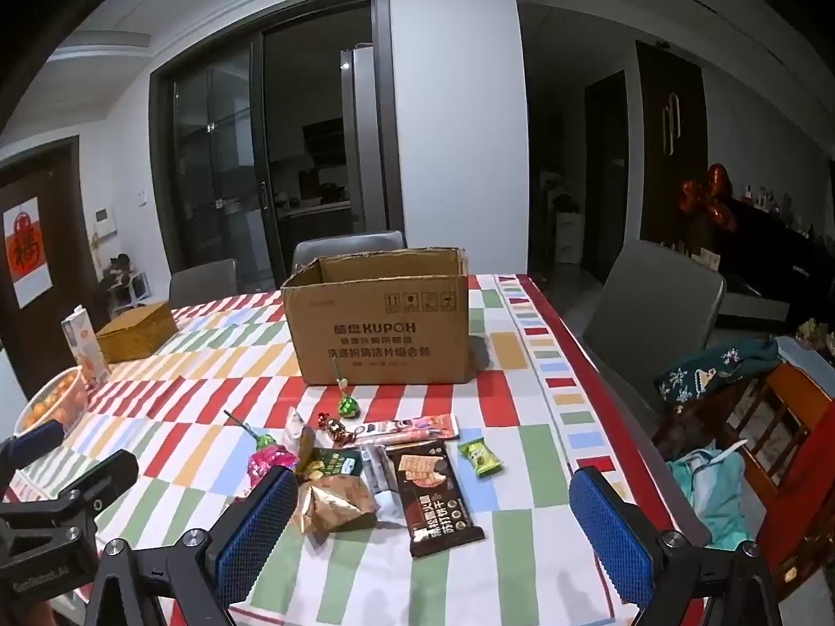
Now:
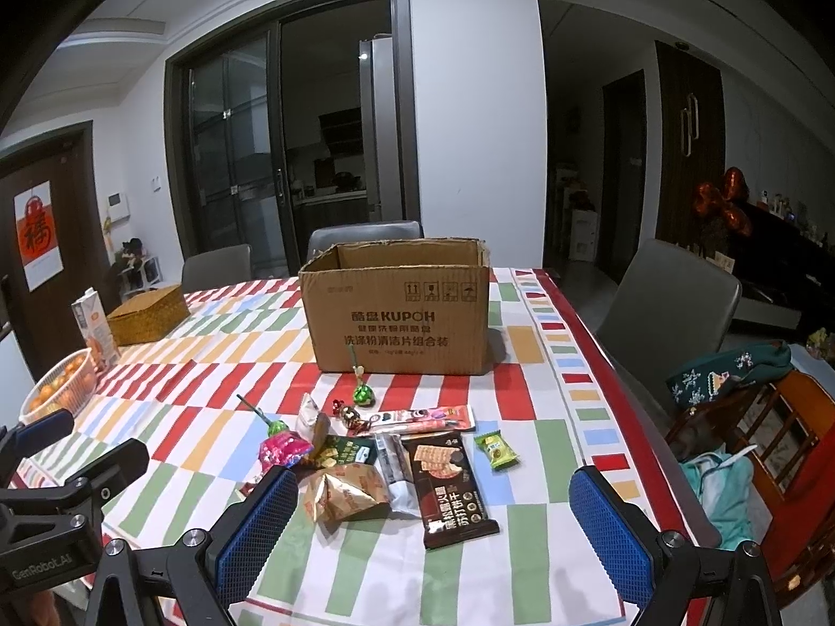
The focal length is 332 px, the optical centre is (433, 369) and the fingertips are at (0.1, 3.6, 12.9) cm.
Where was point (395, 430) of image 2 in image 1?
[380, 441]
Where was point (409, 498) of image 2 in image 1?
[395, 507]
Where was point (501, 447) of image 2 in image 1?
[485, 454]
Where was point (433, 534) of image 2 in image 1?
[419, 542]
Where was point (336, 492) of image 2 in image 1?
[322, 504]
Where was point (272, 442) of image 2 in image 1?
[259, 456]
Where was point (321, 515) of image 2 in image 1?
[309, 527]
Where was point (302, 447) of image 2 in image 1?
[289, 460]
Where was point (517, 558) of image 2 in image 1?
[504, 564]
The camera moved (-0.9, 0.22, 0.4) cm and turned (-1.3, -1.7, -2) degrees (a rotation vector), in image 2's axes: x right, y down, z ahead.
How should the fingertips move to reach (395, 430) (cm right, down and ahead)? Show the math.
In image 1: (380, 441)
Lens distortion: small
With the camera's turn undone = (380, 441) rotated by (1.3, 1.7, 2) degrees = (388, 431)
Disparity in x = 388 − 395 = -7 px, too small to triangulate
Depth by eye ≈ 34.5 cm
Right of the camera ≈ -4.0 cm
Down from the camera ≈ 6.5 cm
Offset = (right, down, depth) − fingertips = (-4.0, 6.5, 34.5) − (0.1, 3.6, 12.9) = (-4.1, 2.9, 21.6) cm
Between the fingers? no
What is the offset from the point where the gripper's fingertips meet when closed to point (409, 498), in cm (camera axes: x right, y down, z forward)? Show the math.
In image 1: (395, 507)
Lens distortion: small
With the camera's turn undone = (395, 507) rotated by (1.3, 1.7, 2) degrees = (401, 497)
Disparity in x = 401 − 409 = -8 px, too small to triangulate
Depth by eye ≈ 26.8 cm
Right of the camera ≈ -2.0 cm
Down from the camera ≈ 11.0 cm
Offset = (right, down, depth) − fingertips = (-2.0, 11.0, 26.8) − (0.1, 3.6, 12.9) = (-2.1, 7.4, 13.9) cm
Between the fingers? no
